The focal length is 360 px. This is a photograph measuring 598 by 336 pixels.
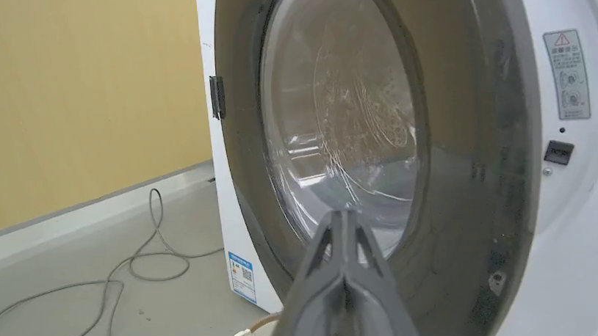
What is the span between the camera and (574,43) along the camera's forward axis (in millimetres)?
297

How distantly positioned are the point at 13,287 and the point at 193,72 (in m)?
0.750

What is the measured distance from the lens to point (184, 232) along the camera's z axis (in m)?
1.063

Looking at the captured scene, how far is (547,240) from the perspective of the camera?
1.133ft

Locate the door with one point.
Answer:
(339, 109)

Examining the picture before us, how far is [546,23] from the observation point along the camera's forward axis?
0.308 metres

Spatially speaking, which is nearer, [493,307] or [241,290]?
[493,307]

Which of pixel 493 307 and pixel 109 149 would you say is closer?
pixel 493 307

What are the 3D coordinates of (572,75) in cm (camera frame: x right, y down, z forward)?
(24.4, -8.5, 30.4)

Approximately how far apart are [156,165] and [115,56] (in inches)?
13.17

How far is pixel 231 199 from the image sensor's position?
672 mm

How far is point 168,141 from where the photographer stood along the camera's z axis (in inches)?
47.52

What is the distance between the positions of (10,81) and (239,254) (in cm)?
66.1

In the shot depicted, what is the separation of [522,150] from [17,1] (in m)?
1.042

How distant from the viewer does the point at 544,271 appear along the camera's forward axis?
1.150 feet

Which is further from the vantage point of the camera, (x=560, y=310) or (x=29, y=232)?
(x=29, y=232)

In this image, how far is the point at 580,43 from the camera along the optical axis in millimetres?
295

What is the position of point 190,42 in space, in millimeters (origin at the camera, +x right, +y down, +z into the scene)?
(-327, -378, 1173)
